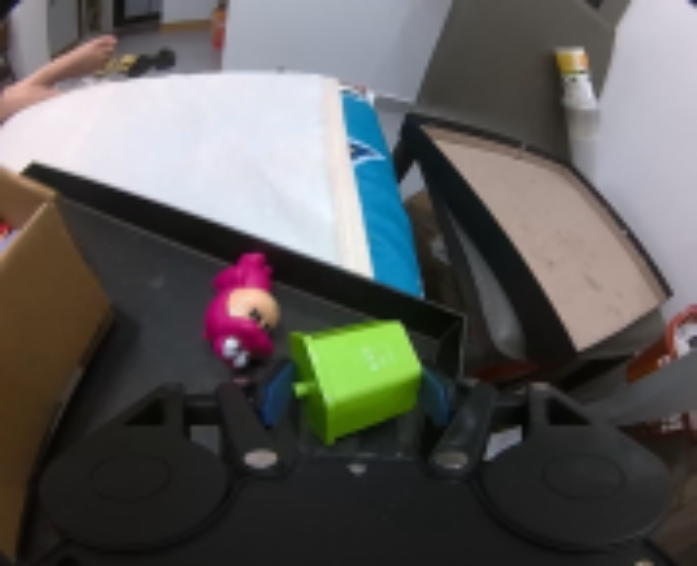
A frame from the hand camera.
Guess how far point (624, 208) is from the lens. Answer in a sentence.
It's roughly 18.2 in from the lens.

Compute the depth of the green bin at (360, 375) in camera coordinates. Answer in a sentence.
The depth is 4.7 in.

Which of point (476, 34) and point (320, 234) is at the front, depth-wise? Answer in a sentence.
Pretty sure it's point (320, 234).

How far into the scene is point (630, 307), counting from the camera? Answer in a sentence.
The depth is 12.9 in.

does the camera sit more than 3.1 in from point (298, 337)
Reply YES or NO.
YES

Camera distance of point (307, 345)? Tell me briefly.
4.7 in.

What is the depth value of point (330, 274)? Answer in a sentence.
Its depth is about 7.2 in.

